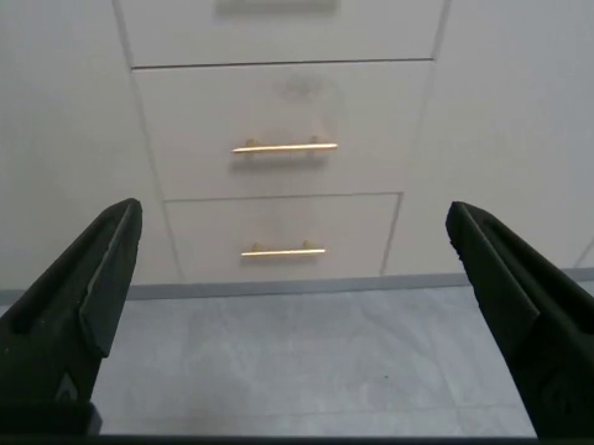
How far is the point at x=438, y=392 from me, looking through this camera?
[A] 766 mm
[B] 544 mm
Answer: [A] 766 mm
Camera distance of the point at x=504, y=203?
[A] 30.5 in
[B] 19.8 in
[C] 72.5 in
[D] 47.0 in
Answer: [A] 30.5 in
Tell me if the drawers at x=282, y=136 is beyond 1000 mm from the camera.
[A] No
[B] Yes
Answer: [A] No
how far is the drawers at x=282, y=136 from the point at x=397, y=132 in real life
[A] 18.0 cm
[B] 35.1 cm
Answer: [A] 18.0 cm
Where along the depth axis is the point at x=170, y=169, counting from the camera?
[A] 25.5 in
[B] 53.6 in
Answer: [A] 25.5 in
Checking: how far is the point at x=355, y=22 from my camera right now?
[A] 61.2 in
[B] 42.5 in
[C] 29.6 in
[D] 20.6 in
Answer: [D] 20.6 in
